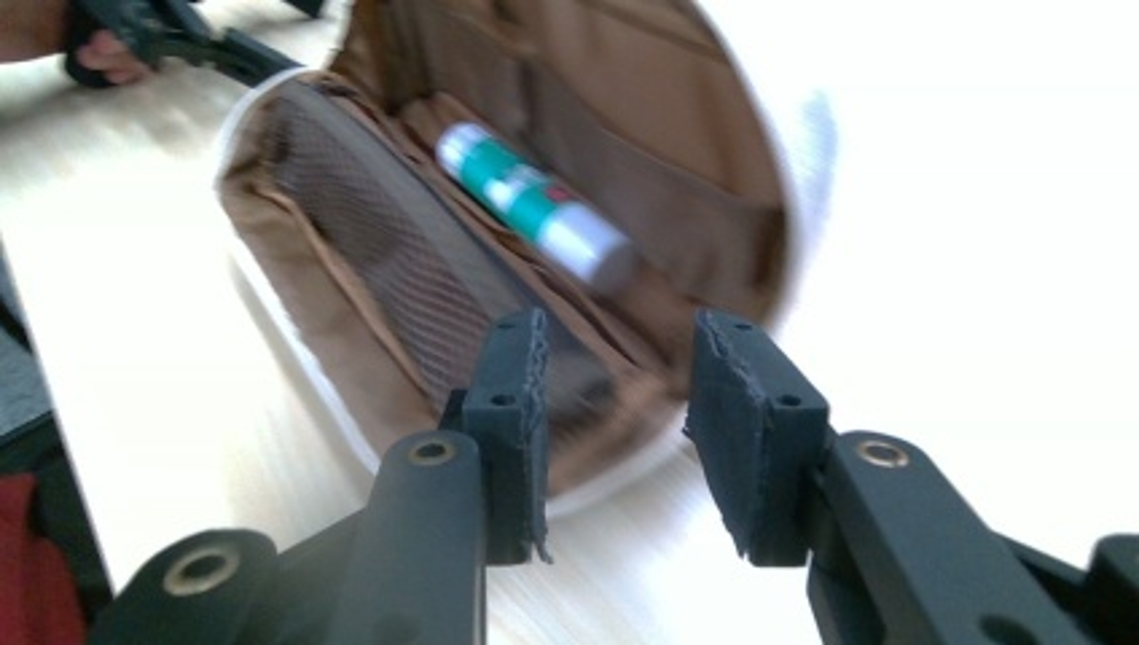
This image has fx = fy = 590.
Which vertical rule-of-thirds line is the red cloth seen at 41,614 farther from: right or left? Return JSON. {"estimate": "right"}
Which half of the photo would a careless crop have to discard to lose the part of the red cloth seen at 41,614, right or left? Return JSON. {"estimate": "left"}
